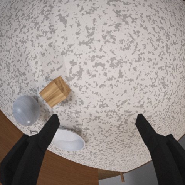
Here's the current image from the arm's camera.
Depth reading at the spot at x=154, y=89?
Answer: around 0.160 meters
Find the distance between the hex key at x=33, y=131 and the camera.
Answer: around 0.214 meters
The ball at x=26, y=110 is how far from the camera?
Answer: around 0.121 meters
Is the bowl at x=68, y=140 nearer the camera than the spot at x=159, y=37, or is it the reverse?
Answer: the spot at x=159, y=37
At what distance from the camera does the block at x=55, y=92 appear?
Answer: around 0.126 meters
